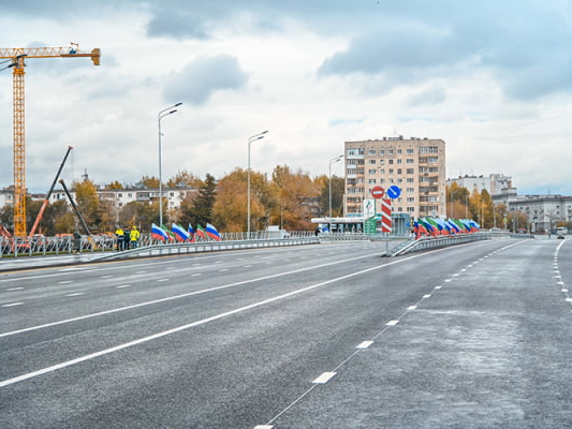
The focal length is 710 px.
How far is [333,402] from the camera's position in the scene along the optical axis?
21.5 ft

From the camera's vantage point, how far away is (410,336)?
1059 cm

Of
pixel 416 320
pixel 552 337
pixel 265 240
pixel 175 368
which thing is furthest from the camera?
pixel 265 240

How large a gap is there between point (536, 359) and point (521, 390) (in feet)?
5.94

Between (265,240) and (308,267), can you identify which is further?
(265,240)

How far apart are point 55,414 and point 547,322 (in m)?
8.77

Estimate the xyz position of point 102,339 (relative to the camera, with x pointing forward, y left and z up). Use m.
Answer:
(10.43, 2.67, -1.82)

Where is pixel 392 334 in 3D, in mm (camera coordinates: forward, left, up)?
(10809, -1616, -1820)

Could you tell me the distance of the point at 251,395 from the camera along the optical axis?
270 inches

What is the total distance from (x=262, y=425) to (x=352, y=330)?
5477 mm

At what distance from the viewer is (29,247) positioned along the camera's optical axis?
145ft

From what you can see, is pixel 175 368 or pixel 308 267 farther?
pixel 308 267

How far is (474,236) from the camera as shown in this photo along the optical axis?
76.6 meters

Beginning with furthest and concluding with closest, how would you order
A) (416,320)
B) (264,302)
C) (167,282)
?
(167,282) → (264,302) → (416,320)

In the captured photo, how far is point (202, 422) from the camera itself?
5931 mm

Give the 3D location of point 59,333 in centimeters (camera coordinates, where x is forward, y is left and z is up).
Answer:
(1111, 351, -184)

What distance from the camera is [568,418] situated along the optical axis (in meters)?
5.98

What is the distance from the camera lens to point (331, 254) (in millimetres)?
42335

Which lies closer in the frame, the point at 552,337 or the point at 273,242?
the point at 552,337

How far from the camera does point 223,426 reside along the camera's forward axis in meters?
5.79

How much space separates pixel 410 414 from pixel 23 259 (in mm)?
37387

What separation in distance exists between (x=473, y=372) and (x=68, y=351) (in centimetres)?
519

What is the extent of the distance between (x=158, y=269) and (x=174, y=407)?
899 inches
